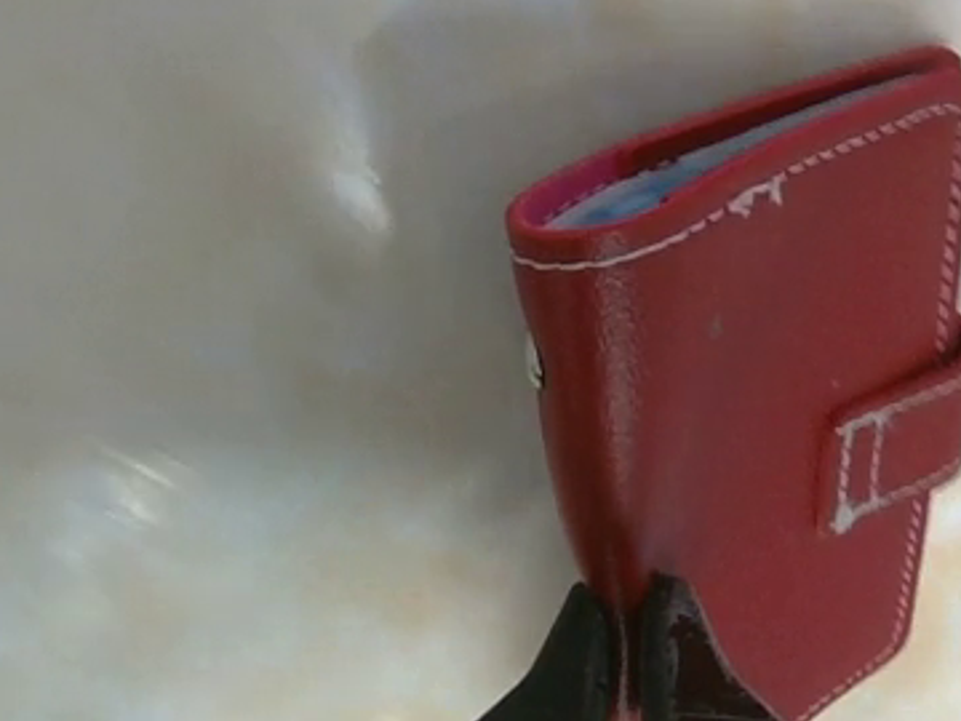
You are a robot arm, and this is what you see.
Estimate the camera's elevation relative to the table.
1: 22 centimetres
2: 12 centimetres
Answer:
2
